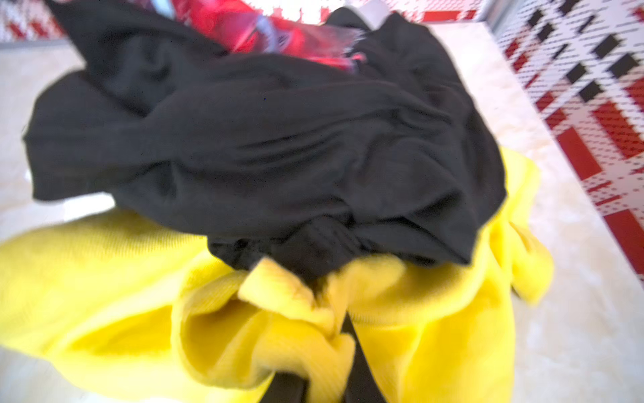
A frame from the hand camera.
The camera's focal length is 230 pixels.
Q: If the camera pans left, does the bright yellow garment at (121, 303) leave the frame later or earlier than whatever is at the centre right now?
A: later
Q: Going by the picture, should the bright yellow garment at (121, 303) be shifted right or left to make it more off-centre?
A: left
